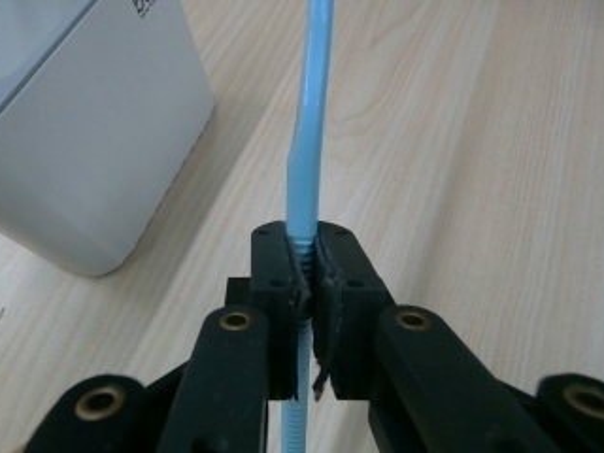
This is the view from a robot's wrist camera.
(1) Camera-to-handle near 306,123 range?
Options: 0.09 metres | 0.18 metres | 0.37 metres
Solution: 0.09 metres
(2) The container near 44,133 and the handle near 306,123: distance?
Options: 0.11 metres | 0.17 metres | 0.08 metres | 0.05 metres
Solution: 0.11 metres
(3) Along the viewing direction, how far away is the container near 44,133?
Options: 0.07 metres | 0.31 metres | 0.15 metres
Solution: 0.15 metres
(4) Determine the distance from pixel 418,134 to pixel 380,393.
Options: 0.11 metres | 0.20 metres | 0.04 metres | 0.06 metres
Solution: 0.20 metres
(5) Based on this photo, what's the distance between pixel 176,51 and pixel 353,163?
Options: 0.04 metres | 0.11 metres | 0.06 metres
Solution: 0.11 metres
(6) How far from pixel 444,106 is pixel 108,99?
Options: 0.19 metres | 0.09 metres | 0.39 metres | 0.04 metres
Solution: 0.19 metres
